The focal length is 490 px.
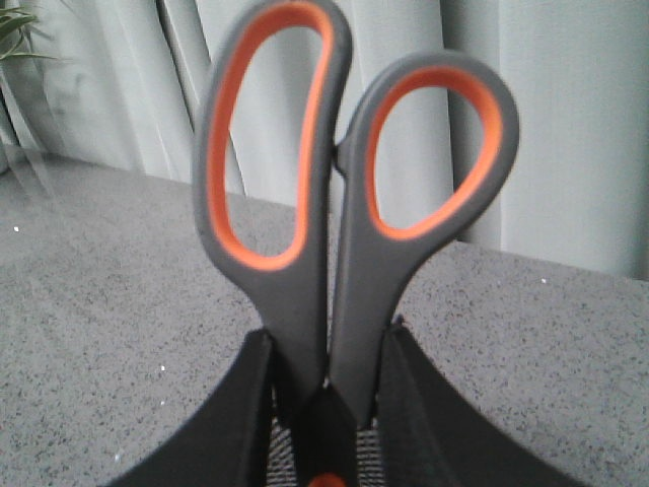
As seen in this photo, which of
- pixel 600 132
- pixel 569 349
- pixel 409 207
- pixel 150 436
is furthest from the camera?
pixel 409 207

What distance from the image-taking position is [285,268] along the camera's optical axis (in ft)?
0.387

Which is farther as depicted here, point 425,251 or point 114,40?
point 114,40

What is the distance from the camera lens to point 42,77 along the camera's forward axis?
2.454 ft

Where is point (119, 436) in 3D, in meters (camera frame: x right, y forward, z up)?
(-0.116, 0.278, -0.113)

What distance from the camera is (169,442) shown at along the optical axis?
0.072m

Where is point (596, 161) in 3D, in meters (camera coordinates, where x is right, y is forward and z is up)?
(0.187, 0.349, 0.050)

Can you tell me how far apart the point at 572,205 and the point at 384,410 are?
12.70 inches

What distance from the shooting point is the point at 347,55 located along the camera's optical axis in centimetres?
11.9

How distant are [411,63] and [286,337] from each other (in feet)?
0.234

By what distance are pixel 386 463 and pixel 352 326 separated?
0.101ft

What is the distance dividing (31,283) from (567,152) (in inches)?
17.83

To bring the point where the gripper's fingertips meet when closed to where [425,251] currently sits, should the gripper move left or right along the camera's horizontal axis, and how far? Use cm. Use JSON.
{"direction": "right", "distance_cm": 2.4}

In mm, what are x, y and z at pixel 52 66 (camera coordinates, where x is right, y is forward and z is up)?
(-395, 716, 238)

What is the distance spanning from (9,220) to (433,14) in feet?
1.729

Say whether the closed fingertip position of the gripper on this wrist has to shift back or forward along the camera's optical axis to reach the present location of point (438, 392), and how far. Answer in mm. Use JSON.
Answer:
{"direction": "back", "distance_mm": 33}

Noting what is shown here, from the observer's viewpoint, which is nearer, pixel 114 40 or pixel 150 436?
pixel 150 436

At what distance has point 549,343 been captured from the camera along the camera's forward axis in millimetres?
309

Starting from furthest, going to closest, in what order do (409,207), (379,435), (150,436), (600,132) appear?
(409,207)
(600,132)
(150,436)
(379,435)

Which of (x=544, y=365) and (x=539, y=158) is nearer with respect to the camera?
(x=544, y=365)

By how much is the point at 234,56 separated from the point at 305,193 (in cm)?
3.6

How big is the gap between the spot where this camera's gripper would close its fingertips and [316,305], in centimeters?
1.5

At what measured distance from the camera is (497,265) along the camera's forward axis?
15.42 inches

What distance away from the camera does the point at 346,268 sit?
12.2 cm

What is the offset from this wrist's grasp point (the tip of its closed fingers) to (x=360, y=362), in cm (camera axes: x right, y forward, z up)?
(0.7, 0.3, 0.0)

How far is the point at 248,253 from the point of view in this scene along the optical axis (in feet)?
0.390

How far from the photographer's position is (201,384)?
30.8cm
